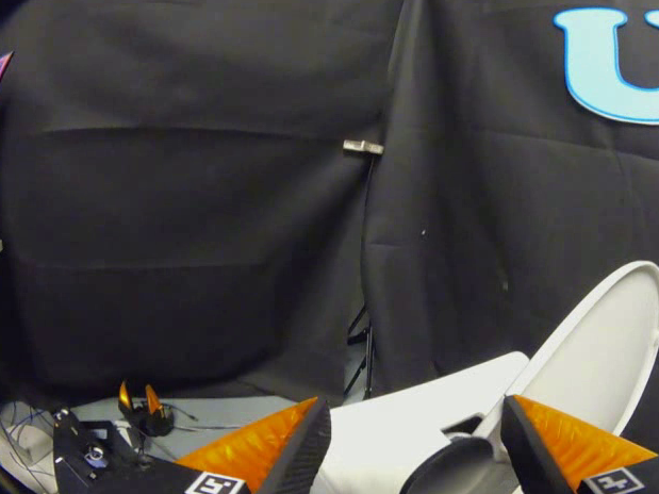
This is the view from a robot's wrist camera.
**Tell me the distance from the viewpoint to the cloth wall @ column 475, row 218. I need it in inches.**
32.2 in.

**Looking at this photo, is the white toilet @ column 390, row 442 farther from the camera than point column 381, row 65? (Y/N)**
N.

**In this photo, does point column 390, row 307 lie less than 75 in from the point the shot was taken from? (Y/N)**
Y.

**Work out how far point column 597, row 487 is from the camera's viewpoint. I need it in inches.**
1.8 in.

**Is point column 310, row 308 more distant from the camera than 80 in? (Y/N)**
N.

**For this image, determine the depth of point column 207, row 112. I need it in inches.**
31.2 in.

